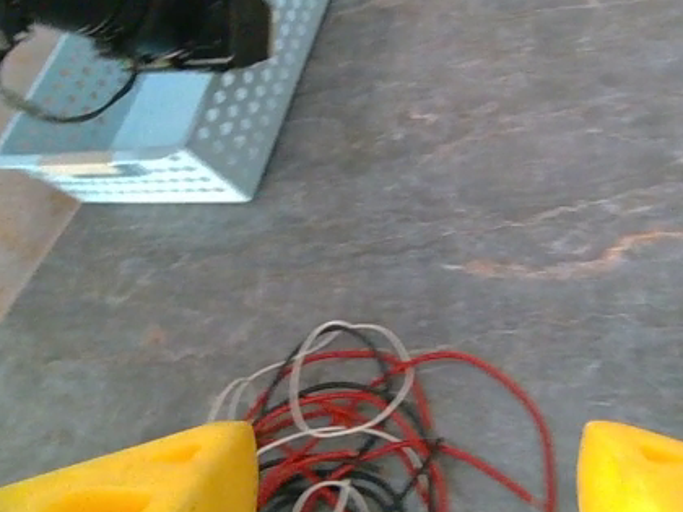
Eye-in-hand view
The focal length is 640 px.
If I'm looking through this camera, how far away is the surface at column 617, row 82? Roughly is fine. about 37 cm
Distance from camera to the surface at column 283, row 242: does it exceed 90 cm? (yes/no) no
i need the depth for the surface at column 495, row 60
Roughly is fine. about 42 cm
